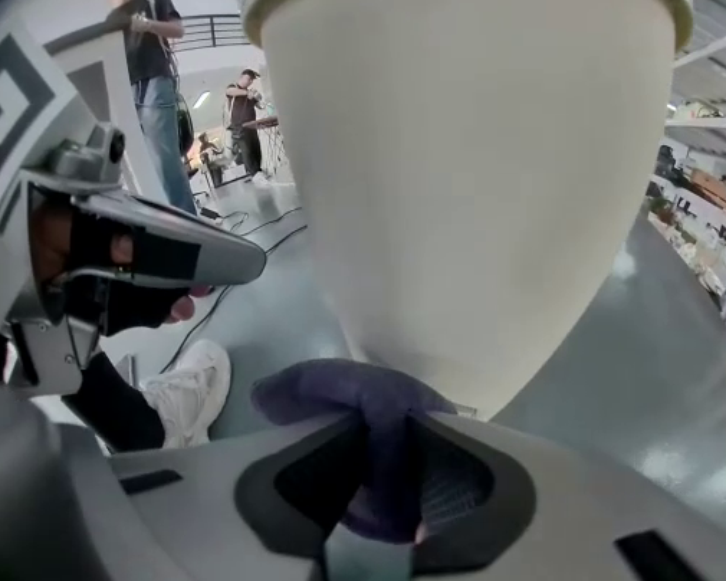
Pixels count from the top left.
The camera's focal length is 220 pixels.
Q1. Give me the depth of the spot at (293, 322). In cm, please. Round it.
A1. The depth is 44 cm.

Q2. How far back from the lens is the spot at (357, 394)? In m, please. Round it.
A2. Depth: 0.10 m.

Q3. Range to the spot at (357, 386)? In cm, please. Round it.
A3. About 10 cm from the camera.

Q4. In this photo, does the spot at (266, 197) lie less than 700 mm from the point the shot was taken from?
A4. No.

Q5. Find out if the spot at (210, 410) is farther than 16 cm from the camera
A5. Yes.

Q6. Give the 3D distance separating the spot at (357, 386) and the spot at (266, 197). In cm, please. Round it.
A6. approx 186 cm

